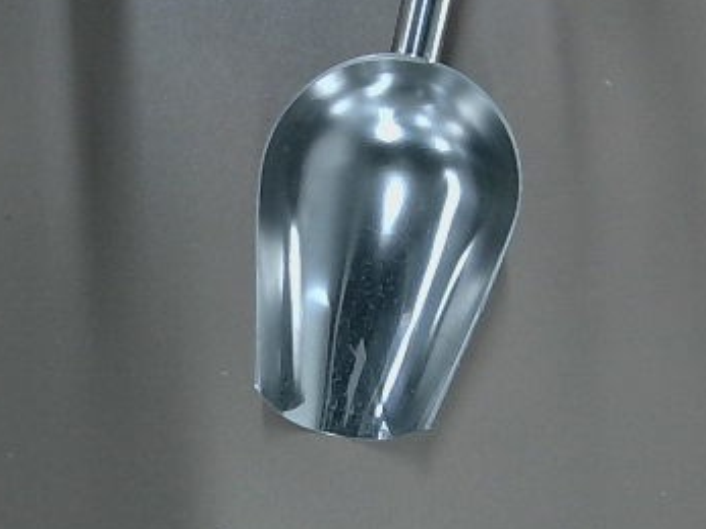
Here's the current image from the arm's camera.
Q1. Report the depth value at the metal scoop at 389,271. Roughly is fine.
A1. 35 cm

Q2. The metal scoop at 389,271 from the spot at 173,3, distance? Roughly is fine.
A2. 15 cm

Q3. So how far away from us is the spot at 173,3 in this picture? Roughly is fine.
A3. 39 cm

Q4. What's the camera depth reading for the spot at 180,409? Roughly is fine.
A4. 38 cm

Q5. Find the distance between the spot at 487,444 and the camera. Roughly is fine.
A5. 38 cm

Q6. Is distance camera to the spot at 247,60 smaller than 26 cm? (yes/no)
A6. no

